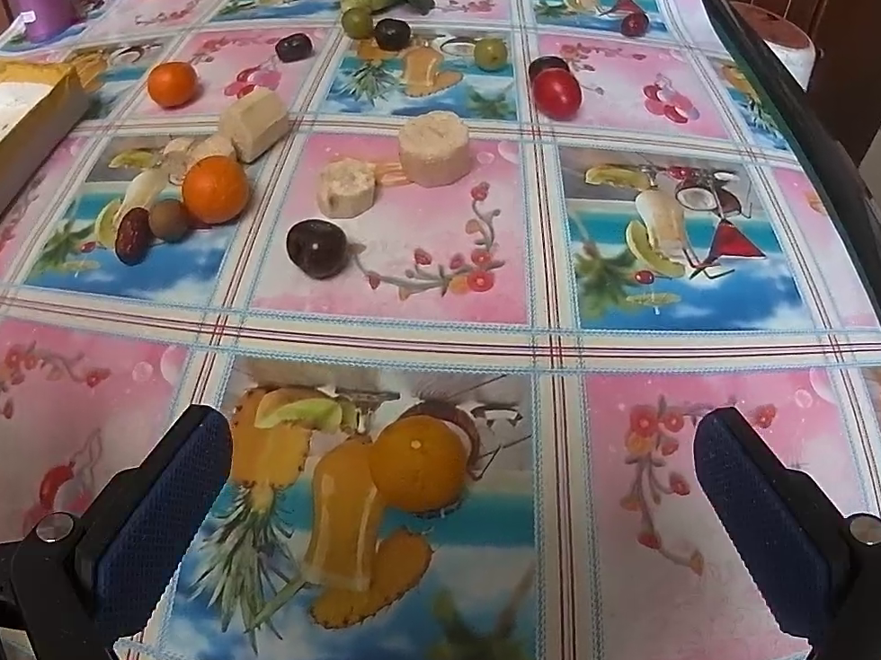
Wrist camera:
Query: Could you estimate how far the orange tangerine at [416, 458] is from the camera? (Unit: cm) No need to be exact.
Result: roughly 16cm
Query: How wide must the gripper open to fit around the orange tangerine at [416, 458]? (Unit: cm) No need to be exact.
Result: roughly 3cm
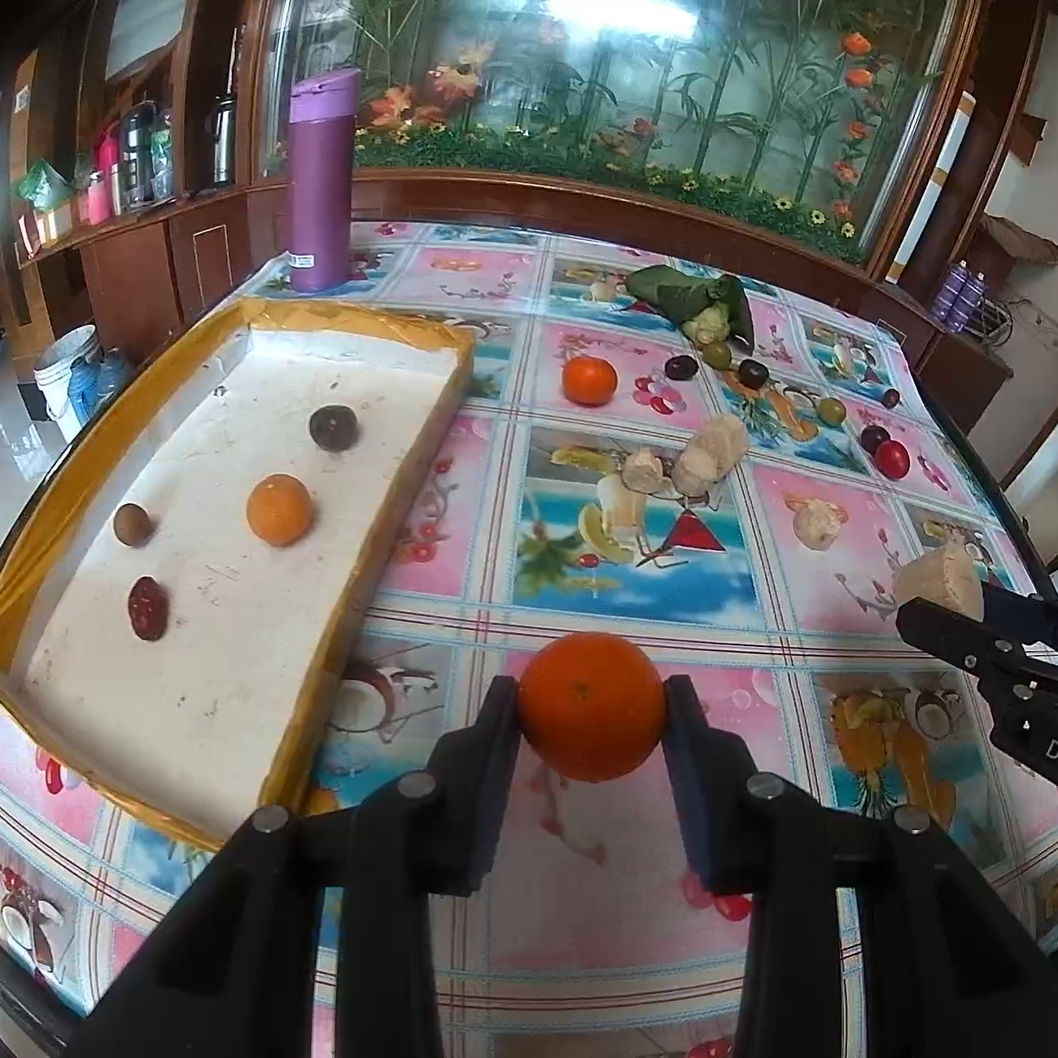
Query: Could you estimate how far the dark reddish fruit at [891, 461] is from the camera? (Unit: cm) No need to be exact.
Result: roughly 35cm
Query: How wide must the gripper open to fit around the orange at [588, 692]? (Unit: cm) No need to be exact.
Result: roughly 3cm
